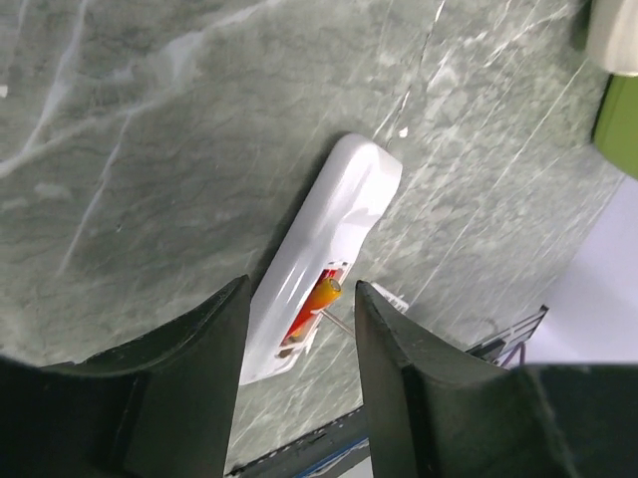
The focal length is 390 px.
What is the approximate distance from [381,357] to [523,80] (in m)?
0.24

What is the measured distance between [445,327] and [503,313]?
181 millimetres

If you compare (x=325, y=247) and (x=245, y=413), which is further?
(x=245, y=413)

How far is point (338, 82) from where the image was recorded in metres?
0.16

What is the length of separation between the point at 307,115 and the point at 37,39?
91mm

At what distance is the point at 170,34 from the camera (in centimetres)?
11.3

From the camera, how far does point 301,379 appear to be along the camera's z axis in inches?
10.72

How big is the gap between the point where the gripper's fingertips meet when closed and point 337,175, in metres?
0.05

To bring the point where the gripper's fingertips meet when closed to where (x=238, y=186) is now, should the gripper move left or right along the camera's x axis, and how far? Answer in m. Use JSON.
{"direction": "left", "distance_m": 0.026}

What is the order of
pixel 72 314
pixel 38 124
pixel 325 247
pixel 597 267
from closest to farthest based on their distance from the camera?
pixel 38 124 < pixel 72 314 < pixel 325 247 < pixel 597 267

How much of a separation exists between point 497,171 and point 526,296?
0.36 meters

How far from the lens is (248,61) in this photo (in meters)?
0.13

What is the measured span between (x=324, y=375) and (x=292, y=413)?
3.7cm

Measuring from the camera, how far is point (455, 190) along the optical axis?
0.889 ft

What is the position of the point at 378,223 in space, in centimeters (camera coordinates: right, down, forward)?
(3.6, -1.1, 23.2)

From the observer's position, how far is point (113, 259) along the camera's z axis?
0.14m

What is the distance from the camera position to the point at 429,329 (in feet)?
1.25

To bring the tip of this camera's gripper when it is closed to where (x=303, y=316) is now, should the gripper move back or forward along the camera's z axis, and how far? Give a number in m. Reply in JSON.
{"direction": "forward", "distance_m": 0.042}

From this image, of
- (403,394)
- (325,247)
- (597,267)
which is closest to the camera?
(403,394)

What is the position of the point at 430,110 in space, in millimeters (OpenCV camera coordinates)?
(60, -70, 207)

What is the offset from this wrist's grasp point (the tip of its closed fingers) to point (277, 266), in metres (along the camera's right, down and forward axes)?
(-0.012, -0.006, 0.029)

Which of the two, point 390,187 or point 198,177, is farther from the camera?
point 390,187

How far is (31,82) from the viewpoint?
0.326ft

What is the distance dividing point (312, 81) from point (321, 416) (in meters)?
0.28

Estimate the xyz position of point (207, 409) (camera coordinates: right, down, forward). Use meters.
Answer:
(-0.026, 0.040, 0.093)

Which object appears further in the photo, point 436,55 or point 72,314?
point 436,55

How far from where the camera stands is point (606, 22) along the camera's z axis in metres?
0.23
